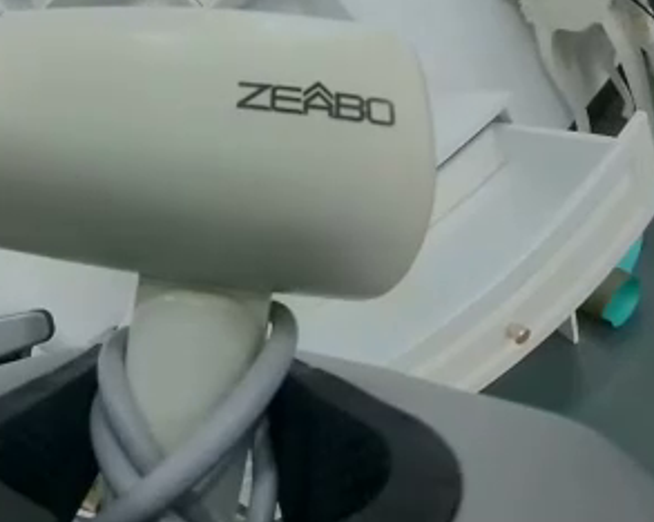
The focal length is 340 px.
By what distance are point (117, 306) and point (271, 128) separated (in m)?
1.350

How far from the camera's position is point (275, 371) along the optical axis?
3.63 inches

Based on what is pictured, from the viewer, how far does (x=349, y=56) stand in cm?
7.6

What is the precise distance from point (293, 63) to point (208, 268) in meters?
0.055

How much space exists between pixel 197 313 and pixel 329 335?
0.555m

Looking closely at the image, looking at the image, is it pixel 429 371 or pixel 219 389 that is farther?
pixel 429 371

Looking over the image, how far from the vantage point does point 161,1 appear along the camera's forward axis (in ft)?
2.463

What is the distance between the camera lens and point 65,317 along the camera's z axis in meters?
1.119

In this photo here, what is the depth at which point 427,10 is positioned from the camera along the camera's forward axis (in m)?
1.029

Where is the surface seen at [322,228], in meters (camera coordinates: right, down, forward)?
(-0.001, -0.007, 0.080)

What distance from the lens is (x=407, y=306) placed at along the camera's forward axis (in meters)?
0.593

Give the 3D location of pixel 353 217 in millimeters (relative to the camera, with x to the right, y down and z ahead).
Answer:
(6, -10, 80)

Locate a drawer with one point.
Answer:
(561, 208)

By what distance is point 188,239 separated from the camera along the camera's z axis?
75 mm

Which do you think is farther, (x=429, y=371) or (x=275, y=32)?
(x=429, y=371)

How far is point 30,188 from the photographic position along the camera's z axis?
0.184ft

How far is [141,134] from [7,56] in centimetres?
4.5
